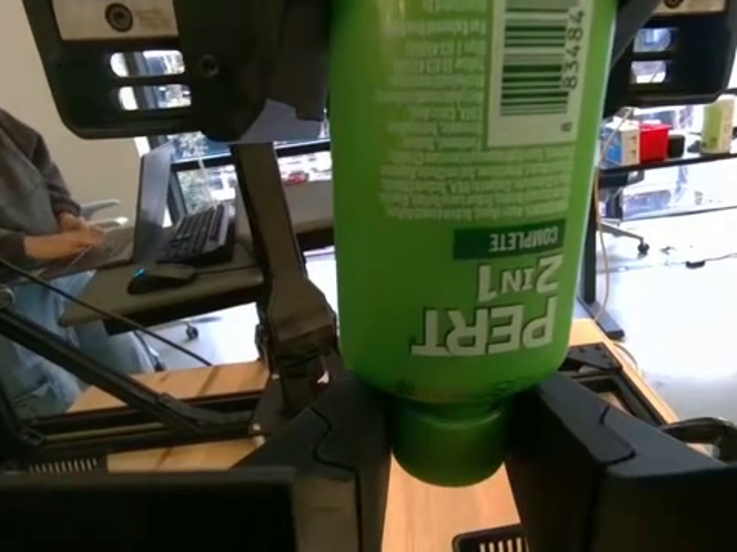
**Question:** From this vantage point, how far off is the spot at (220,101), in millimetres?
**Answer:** Roughly 121 mm.

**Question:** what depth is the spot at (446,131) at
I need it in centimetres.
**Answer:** Somewhere near 6.4 cm.

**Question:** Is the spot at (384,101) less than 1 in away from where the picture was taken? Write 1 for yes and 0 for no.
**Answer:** 0

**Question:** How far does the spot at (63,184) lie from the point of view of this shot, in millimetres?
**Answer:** Close to 1464 mm.

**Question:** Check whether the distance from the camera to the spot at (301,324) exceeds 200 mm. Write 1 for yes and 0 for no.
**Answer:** 1

